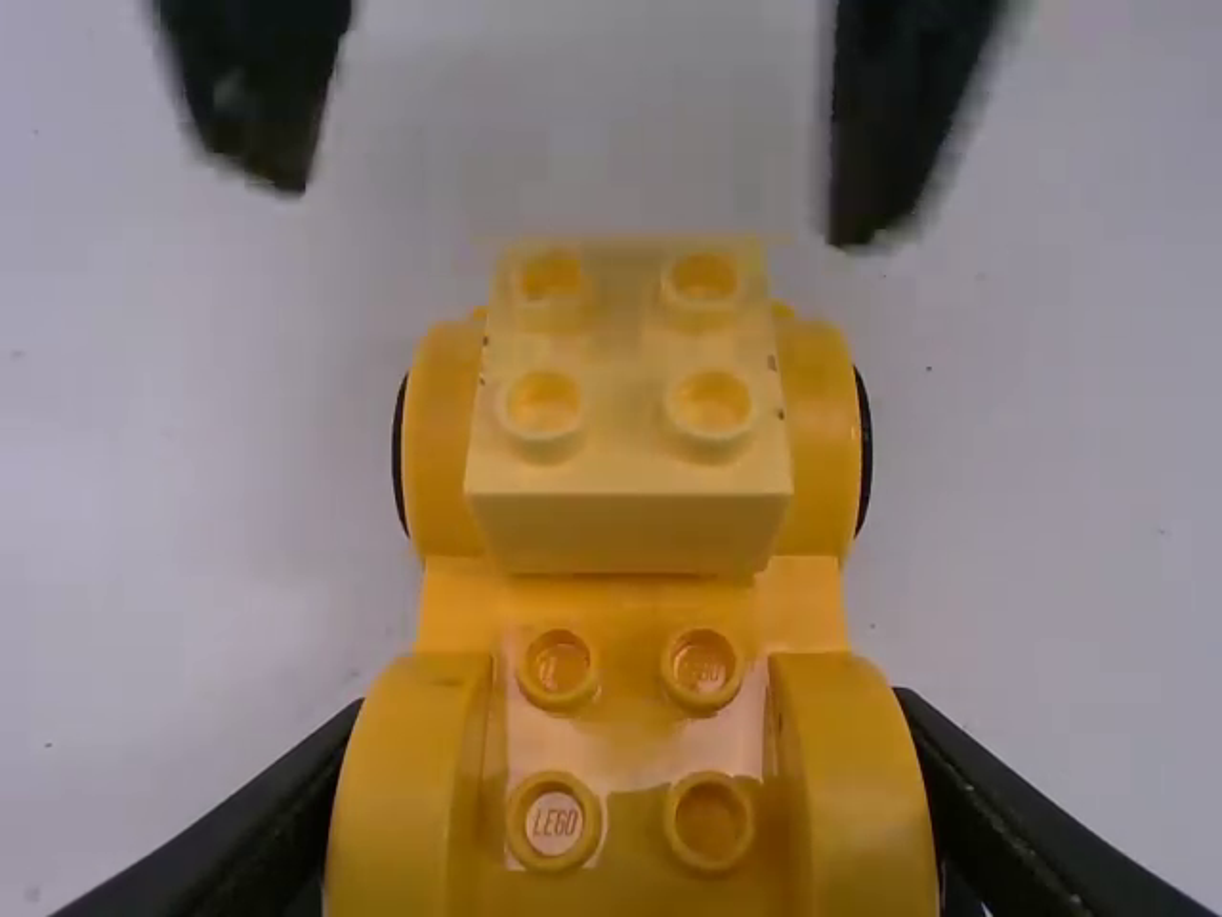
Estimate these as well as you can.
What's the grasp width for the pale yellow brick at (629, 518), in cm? 3.1 cm
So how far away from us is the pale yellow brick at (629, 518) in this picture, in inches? 2.9 in
